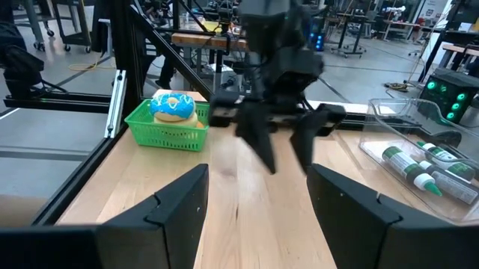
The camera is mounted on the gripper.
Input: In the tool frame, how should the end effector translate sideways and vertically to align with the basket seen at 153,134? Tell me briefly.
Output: Move 0.164 m to the left and 0.103 m down.
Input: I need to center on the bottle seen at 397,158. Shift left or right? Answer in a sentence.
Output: In this image, the bottle seen at 397,158 sits on the gripper's right.
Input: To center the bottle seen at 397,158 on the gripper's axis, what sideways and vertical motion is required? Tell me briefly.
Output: Shift 0.276 m to the right and 0.141 m down.
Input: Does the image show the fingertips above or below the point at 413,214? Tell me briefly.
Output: In the image, the fingertips are above the point at 413,214.
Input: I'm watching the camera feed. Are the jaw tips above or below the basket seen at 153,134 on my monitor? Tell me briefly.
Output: In the image, the jaw tips are below the basket seen at 153,134.
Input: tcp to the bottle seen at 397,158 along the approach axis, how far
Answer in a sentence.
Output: Along the gripper's pointing direction, the bottle seen at 397,158 lies ahead of the fingertips by 0.298 m.
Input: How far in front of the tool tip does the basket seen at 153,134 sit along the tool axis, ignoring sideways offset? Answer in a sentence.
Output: The axial distance from the jaws to the basket seen at 153,134 is 0.313 m.
